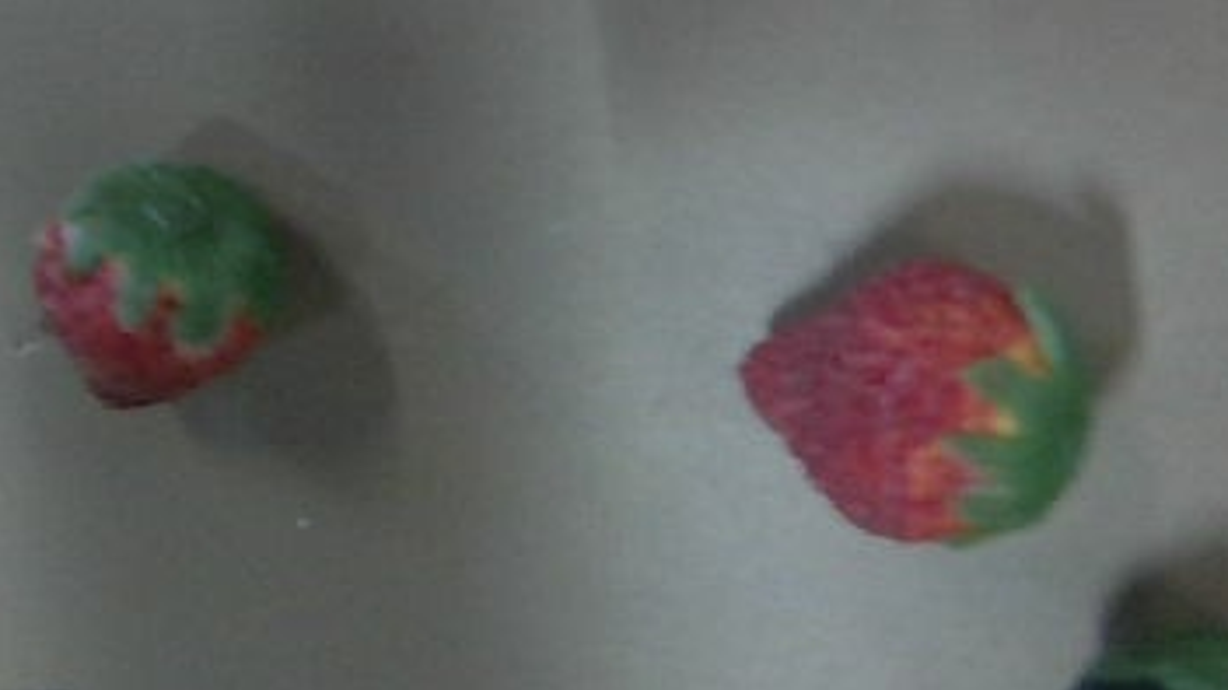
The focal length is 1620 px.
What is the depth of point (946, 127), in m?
0.186
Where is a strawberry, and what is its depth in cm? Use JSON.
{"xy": [932, 397], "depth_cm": 16.8}
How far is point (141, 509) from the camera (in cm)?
24.3
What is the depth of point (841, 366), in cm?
17.4
